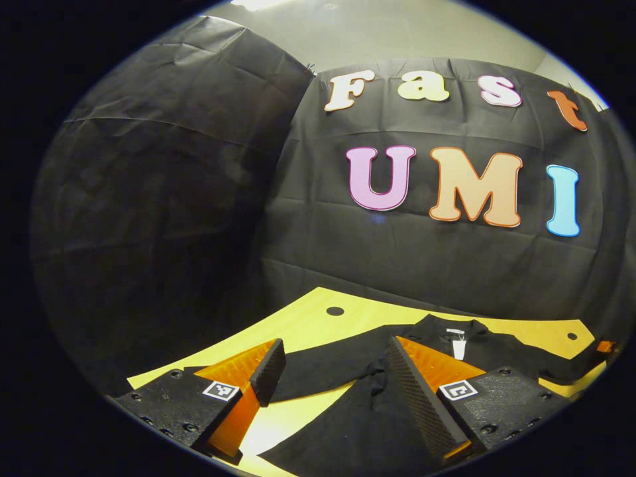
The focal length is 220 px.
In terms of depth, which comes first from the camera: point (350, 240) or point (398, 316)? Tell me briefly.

Looks like point (398, 316).

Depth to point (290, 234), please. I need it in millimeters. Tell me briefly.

Maybe 1029 millimetres.

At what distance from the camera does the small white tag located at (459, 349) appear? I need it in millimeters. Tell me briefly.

Looks like 338 millimetres.

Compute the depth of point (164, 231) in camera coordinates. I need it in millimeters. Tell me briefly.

Roughly 507 millimetres.

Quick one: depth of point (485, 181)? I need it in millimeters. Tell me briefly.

Somewhere near 520 millimetres.

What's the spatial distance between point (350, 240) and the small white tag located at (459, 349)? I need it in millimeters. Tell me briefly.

Approximately 629 millimetres.

